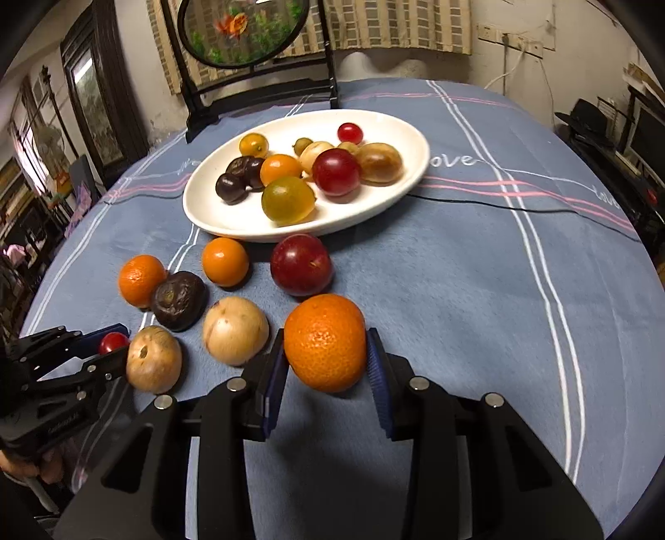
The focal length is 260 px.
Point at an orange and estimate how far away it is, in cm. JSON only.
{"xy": [324, 330], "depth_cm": 9.8}
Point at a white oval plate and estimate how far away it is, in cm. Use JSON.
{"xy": [243, 220], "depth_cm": 22.1}
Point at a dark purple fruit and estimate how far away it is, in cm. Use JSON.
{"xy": [229, 186], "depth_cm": 22.7}
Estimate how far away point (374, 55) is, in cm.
78.4
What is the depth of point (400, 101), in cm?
38.2
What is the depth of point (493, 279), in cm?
14.8
